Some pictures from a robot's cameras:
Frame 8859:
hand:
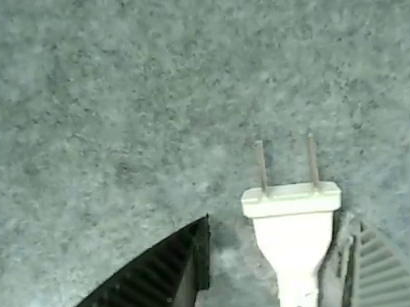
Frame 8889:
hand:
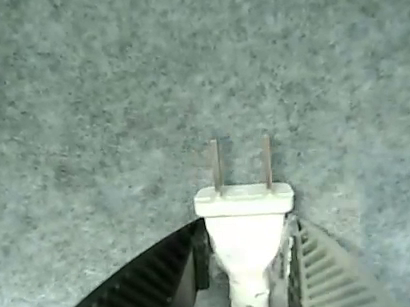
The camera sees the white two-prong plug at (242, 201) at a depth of 10.9 cm.
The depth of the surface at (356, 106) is 10.4 cm.
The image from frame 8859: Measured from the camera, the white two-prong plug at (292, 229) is 11.2 cm away.
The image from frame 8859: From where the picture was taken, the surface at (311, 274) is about 11.3 cm away.
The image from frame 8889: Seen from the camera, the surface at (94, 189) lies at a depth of 11.5 cm.
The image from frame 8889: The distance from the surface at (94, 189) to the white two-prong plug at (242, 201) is 3.7 cm.
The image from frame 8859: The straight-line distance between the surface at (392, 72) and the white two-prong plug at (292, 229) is 4.4 cm.
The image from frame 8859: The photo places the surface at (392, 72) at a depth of 10.4 cm.
